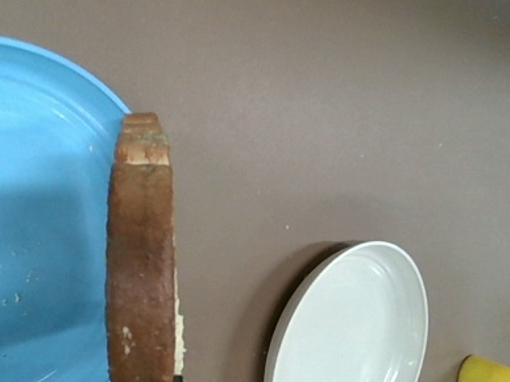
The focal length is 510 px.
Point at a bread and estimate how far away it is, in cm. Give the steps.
Location: (141, 293)
Opposite edges: (107, 261), (174, 258)
Size in pixels = √((174 − 107)² + (261 − 258)²) = 67 px
Actual size ≈ 1.7 cm
Distance = focal length × actual size ÷ size in pixels = 510 × 1.7 ÷ 67 = 12.9 cm
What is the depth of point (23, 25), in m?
0.256
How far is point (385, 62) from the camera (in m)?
0.427
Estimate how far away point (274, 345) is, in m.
0.372
